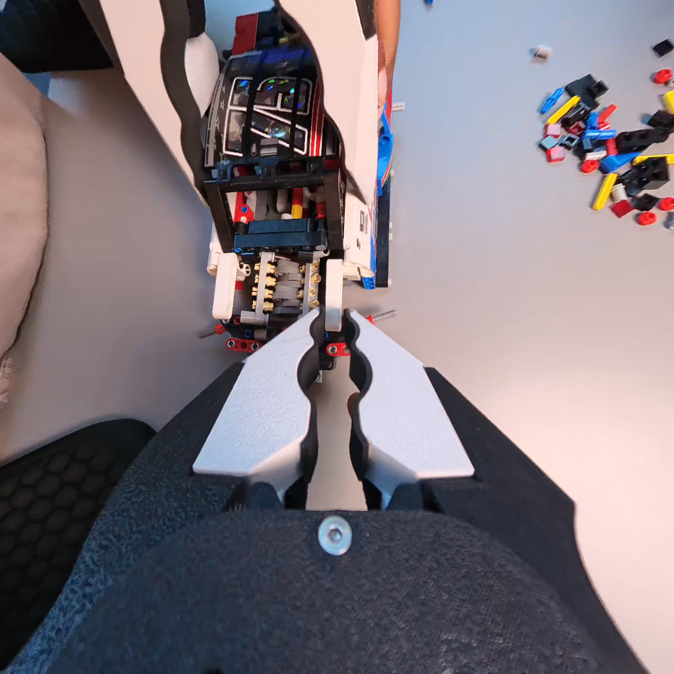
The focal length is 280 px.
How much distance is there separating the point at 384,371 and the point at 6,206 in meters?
0.32

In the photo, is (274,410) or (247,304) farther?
(247,304)

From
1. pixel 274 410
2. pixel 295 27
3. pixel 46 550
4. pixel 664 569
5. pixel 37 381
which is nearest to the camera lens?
pixel 274 410

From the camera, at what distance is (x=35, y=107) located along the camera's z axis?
265mm

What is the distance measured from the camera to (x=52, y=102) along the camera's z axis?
0.28 metres

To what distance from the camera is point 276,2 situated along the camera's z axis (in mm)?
96

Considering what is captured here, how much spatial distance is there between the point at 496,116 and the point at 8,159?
377mm

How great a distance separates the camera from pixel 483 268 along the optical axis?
0.595ft

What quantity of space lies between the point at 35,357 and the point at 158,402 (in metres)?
0.12

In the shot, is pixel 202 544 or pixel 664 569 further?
pixel 664 569

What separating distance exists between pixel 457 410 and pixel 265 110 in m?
0.17

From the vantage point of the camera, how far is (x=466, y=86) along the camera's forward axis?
203 millimetres

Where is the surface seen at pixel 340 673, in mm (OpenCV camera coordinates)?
(0, 43, 36)

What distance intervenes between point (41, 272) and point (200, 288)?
0.16m

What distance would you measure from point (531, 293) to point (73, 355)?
0.34 metres

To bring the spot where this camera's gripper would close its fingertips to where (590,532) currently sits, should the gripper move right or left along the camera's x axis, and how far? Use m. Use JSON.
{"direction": "right", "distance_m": 0.136}

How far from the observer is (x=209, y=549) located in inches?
1.87

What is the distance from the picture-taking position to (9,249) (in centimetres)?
22.2

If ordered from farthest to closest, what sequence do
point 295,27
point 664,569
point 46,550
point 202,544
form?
point 46,550, point 664,569, point 295,27, point 202,544

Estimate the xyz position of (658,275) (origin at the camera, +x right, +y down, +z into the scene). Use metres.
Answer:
(0.186, -0.036, 0.163)

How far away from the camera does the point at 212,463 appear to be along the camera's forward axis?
0.07 metres

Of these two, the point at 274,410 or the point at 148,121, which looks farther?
the point at 148,121

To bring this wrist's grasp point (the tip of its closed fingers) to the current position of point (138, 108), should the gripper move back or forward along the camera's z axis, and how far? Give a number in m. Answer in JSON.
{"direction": "forward", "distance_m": 0.102}

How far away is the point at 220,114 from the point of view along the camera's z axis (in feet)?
0.49

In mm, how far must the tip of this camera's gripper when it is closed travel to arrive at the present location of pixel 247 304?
59

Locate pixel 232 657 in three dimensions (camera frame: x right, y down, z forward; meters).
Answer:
(-0.014, 0.043, 0.038)

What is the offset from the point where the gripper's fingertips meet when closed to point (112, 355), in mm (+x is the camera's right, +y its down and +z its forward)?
(-176, 29, 69)
